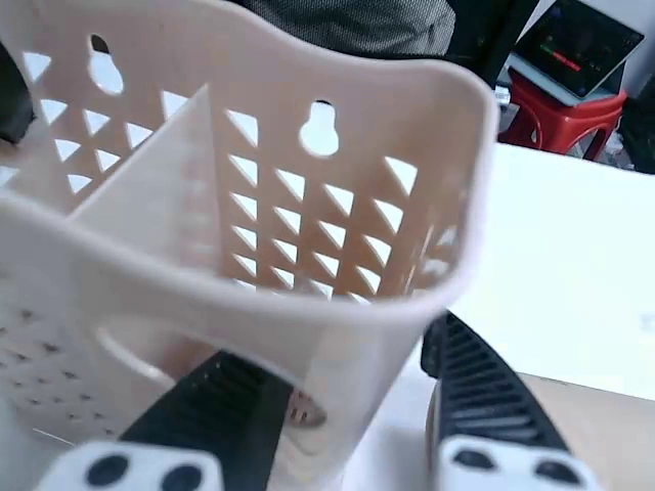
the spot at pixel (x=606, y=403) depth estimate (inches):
9.5
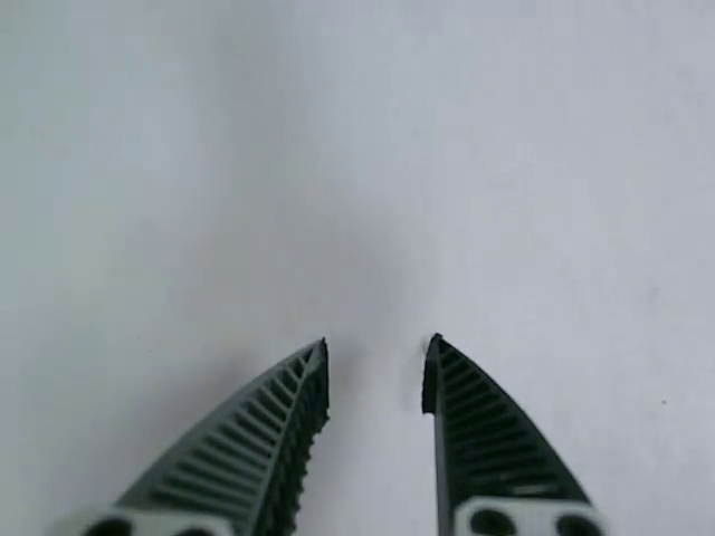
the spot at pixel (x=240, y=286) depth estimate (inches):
7.1
